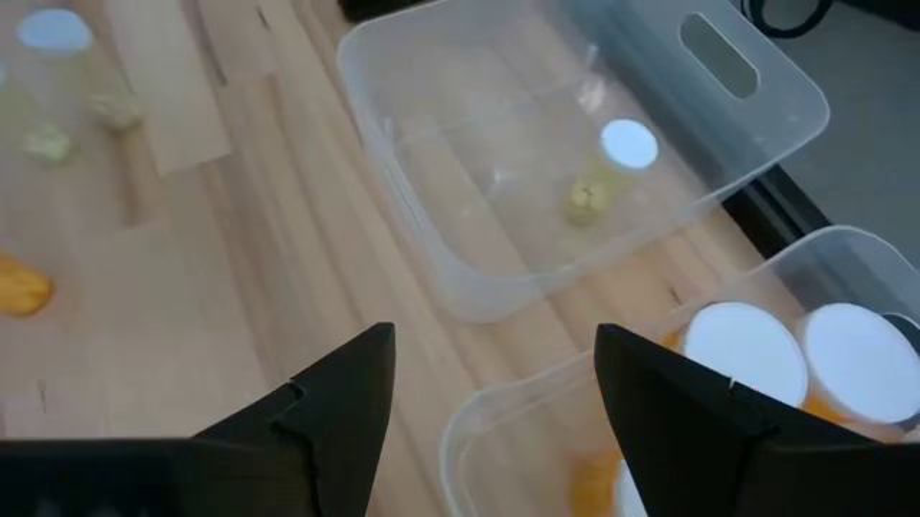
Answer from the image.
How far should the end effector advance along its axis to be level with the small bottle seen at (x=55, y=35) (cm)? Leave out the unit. 14.5
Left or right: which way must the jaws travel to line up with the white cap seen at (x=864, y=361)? right
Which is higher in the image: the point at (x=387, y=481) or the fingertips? the fingertips
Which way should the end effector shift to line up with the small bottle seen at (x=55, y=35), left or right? left
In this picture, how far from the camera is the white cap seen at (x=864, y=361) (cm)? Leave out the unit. 17.2
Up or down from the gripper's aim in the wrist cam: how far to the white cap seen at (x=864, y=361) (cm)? down by 3.9
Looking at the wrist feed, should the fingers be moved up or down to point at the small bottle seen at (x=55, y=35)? up
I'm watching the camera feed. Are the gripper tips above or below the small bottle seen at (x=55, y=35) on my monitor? below
